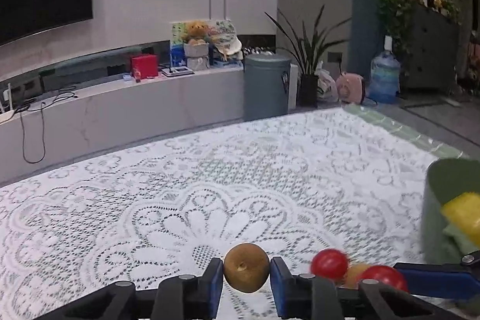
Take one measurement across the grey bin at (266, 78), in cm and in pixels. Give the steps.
Real size ≈ 23.6 cm
Opposite edges: (244, 87), (288, 87)
Size in pixels = 288 − 244 = 44 px
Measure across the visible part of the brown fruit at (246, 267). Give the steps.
Real size ≈ 2.6 cm
Opposite edges: (246, 243), (246, 292)
Size in pixels = 292 − 243 = 49 px
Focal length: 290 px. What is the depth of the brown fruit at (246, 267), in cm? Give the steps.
Distance from the camera = focal length × real size ÷ size in pixels = 290 × 2.6 ÷ 49 = 15.4 cm
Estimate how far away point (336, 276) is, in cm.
22.5
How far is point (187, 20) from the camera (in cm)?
147.0
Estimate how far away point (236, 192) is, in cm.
35.3
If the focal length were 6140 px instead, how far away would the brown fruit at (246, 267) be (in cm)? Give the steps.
Distance from the camera = focal length × real size ÷ size in pixels = 6140 × 2.6 ÷ 49 = 325.8 cm
